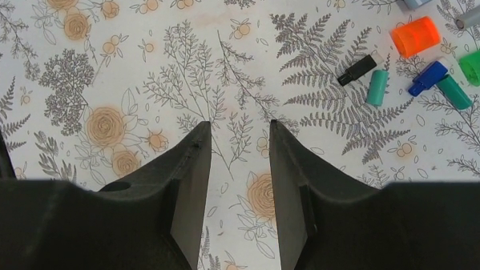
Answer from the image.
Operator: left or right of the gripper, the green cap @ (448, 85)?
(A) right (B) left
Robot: (A)
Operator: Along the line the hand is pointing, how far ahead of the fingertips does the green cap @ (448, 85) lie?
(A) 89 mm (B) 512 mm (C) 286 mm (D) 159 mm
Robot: (A)
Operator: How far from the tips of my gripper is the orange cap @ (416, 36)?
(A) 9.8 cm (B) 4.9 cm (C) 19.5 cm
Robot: (C)
